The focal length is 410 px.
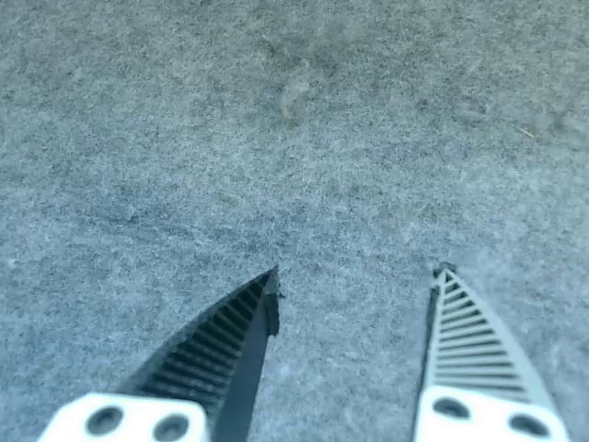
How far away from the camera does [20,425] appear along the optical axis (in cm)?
17.3

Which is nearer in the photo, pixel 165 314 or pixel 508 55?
pixel 165 314

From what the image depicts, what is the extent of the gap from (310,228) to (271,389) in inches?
2.82

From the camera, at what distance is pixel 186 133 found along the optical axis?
0.705 feet

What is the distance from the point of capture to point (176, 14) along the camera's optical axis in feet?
0.79

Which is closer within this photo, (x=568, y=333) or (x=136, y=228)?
(x=568, y=333)

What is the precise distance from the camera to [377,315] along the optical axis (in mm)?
180

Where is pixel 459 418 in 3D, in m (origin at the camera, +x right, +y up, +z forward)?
(0.029, -0.034, 0.072)

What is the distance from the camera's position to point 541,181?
7.70 inches

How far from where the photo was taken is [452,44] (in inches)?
8.83

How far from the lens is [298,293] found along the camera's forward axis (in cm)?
18.5

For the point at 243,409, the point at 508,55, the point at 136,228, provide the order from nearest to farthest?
the point at 243,409 → the point at 136,228 → the point at 508,55

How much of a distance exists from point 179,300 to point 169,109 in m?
0.10

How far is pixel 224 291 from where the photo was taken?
0.19 metres

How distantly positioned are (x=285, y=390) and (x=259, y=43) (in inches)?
7.08

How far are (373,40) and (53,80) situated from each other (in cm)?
17.8

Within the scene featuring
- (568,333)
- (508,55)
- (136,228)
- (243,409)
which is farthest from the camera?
(508,55)

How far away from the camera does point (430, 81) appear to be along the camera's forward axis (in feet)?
0.71

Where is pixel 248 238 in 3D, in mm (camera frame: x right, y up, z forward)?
(-21, -9, 194)

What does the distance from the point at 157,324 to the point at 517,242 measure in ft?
0.54

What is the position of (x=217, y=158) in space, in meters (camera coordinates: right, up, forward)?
(-0.039, 0.031, 0.209)

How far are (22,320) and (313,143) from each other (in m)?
0.16
